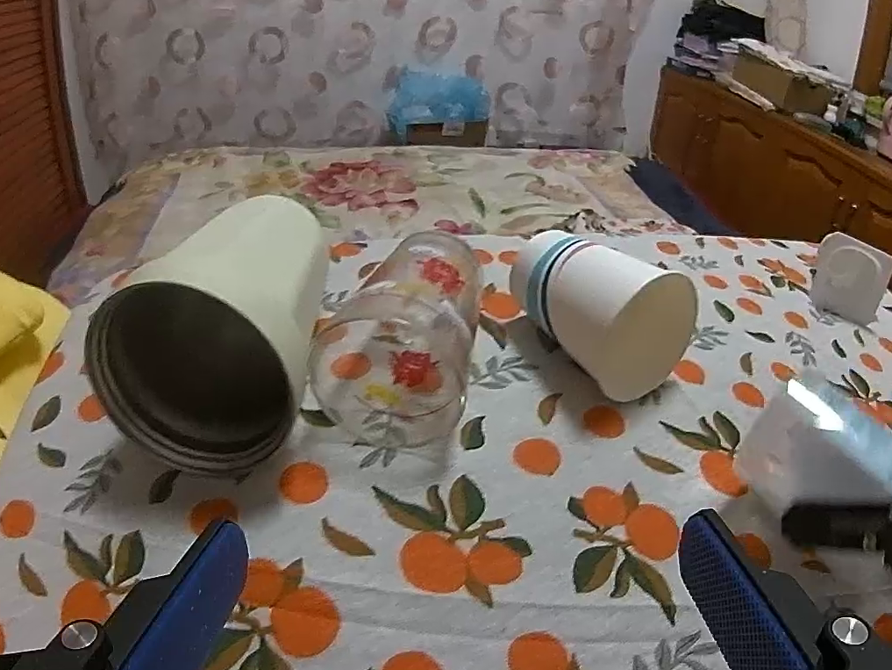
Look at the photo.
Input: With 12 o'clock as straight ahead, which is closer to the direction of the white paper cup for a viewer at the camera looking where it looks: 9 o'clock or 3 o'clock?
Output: 3 o'clock
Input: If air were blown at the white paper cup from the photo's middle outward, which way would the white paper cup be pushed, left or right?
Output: right
